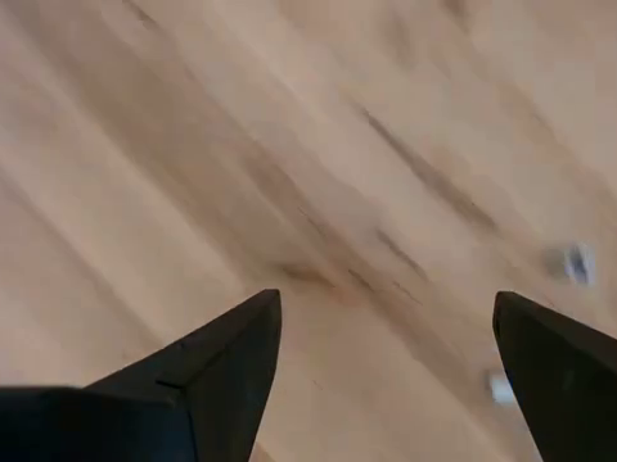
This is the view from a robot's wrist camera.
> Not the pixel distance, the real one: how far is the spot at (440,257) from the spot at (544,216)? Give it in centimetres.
5.8
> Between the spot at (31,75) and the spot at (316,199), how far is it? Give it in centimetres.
15.2
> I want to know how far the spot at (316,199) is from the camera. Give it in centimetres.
20.8
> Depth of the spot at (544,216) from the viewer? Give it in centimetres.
20.1
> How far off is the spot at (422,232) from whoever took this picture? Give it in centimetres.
20.5
